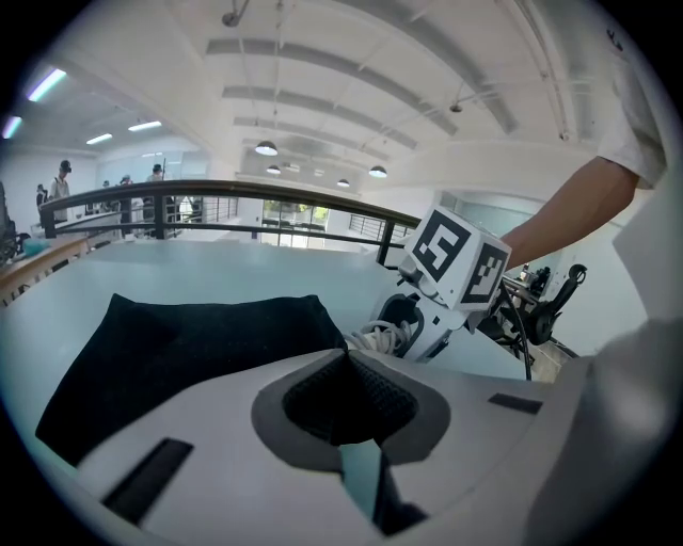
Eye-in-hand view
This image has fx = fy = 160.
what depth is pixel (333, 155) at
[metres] about 5.64 metres
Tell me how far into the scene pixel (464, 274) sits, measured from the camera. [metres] about 0.10 metres
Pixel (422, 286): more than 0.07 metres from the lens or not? yes
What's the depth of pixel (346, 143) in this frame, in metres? about 4.74 metres
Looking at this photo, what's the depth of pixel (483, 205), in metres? about 4.04 metres
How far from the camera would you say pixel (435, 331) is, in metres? about 0.15 metres
